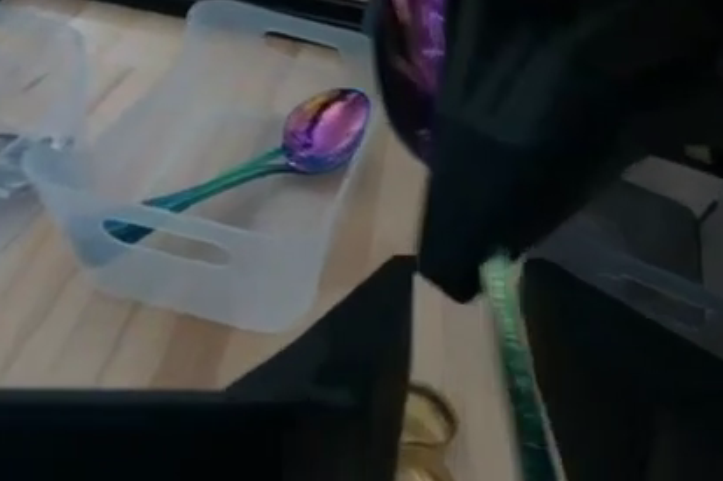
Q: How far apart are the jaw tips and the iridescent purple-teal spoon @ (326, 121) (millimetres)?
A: Approx. 284 mm.
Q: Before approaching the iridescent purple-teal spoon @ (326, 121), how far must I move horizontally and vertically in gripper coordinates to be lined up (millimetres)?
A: Left by 77 mm; down by 29 mm.
